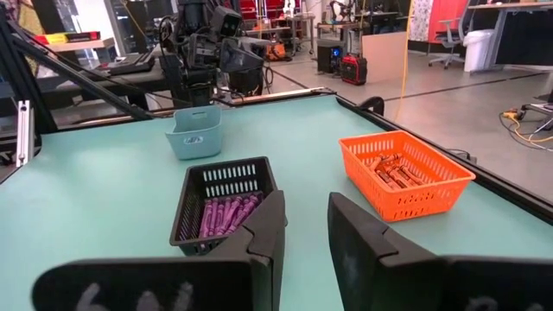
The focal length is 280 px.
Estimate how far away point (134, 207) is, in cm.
40.9
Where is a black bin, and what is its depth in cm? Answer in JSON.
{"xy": [237, 177], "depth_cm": 40.3}
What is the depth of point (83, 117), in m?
0.783
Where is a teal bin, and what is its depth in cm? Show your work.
Location: (194, 137)
Opposite edges: (167, 136), (221, 129)
Span in the image = √((221 - 167)² + (136 - 129)²) = 54 px
Real span ≈ 9.8 cm
Depth = focal length · real span / span in the image = 280 · 9.8 / 54 = 50.8 cm
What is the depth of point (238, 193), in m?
0.407
